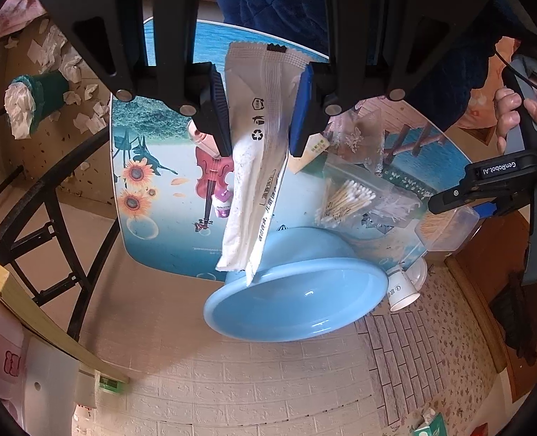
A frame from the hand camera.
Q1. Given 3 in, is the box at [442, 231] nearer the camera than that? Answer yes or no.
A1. no

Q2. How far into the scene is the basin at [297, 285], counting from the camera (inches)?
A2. 14.9 in

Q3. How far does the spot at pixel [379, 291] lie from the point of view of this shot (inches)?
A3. 10.5 in

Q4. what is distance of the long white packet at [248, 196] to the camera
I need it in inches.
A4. 4.9 in

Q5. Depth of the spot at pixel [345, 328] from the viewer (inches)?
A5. 32.6 in

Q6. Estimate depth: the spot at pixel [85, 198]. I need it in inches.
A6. 31.4 in

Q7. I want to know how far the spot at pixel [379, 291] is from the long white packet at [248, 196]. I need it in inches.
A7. 9.8 in

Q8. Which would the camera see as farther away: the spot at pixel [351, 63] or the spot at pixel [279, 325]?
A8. the spot at pixel [279, 325]

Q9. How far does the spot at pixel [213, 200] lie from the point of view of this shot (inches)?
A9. 9.0 in

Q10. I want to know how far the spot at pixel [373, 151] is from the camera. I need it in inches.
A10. 7.4 in

